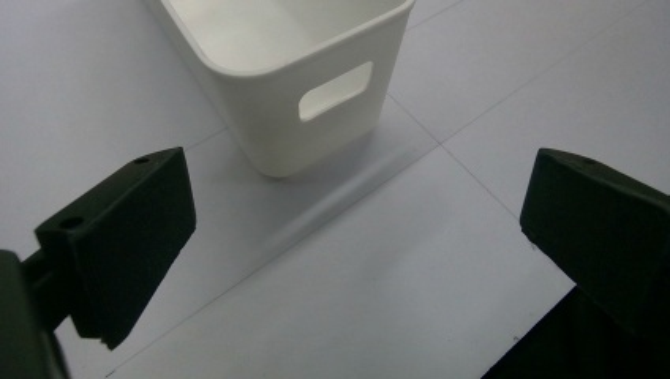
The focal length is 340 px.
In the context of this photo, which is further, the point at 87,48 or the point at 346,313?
the point at 87,48

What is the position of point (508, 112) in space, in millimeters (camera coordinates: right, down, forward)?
(118, -51, 229)

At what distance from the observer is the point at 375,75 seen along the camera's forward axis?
0.164 meters

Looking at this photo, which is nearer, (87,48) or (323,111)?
(323,111)

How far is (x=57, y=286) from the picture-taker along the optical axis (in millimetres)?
56

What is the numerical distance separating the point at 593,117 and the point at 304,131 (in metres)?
0.199

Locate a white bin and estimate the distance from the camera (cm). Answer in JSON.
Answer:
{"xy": [261, 119], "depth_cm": 14.5}

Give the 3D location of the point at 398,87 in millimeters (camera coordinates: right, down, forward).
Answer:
(46, -71, 239)

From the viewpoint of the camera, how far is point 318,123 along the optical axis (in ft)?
0.557

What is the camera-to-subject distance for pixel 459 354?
163 mm

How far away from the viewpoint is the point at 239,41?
0.843ft

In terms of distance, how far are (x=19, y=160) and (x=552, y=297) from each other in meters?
0.318

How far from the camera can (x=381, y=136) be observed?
0.220m

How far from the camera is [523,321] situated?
0.170 meters

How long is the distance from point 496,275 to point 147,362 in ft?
0.588

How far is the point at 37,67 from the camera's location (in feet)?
0.808

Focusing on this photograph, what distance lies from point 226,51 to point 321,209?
0.146 meters
